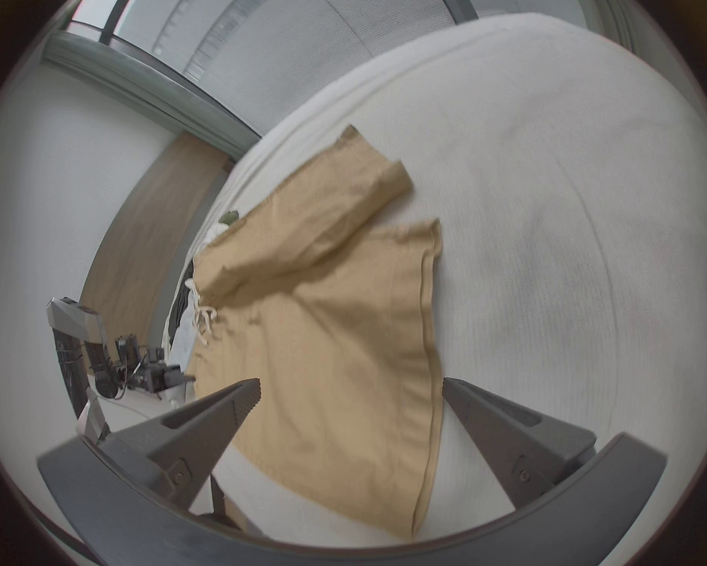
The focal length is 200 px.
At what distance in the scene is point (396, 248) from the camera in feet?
0.50

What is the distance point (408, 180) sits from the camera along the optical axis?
153 mm

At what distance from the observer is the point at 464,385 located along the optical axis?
0.08 metres

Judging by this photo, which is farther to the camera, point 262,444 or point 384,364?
point 262,444

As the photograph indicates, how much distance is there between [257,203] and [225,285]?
26.4 centimetres

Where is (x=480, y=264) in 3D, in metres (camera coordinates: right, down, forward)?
(0.081, -0.012, 0.113)

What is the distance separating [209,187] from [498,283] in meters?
1.46

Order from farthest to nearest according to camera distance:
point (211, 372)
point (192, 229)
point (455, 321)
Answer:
point (192, 229), point (211, 372), point (455, 321)

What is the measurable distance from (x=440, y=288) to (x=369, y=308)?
49 millimetres

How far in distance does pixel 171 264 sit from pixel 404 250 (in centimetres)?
117.5

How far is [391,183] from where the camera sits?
0.15 meters

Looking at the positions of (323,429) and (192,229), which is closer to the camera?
(323,429)

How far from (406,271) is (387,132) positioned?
0.752ft

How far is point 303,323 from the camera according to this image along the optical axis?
0.619 ft

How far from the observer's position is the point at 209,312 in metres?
0.34

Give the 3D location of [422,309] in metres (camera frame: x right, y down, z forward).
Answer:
(0.039, 0.015, 0.108)

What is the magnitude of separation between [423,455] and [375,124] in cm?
39.2

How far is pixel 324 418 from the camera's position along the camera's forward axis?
0.14m

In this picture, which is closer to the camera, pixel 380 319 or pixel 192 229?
pixel 380 319

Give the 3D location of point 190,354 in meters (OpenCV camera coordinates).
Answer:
(-0.410, 0.181, 0.385)

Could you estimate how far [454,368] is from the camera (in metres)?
0.10

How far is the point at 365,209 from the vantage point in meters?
0.16

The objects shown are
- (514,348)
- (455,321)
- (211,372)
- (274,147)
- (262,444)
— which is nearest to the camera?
(514,348)
